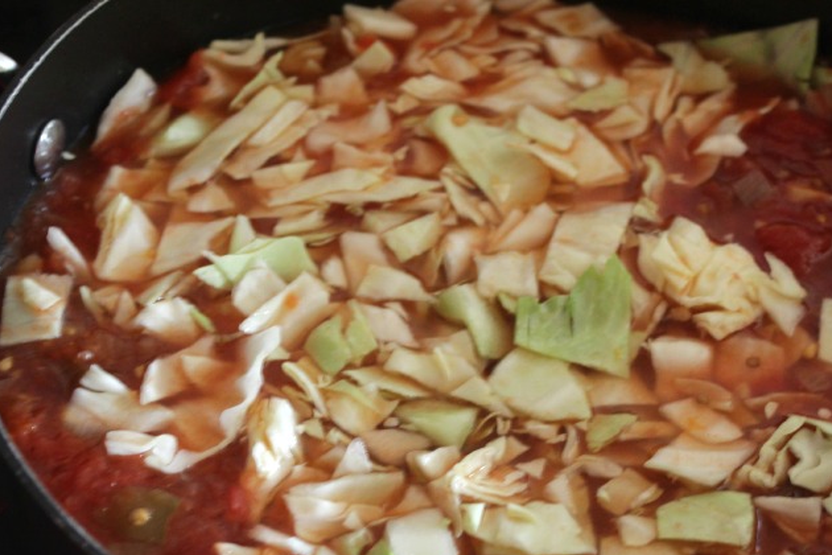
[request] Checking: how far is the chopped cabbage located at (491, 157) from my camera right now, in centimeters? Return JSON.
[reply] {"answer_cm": 56.7}
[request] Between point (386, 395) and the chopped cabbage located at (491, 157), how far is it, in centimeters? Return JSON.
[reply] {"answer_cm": 9.1}
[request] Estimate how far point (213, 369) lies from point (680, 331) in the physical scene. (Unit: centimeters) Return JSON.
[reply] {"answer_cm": 12.5}
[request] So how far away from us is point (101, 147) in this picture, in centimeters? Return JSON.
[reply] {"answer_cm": 57.9}
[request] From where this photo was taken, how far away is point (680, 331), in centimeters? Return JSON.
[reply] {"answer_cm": 53.3}
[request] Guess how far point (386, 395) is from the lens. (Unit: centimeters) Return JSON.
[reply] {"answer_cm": 51.5}
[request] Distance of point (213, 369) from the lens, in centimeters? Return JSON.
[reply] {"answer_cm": 51.8}
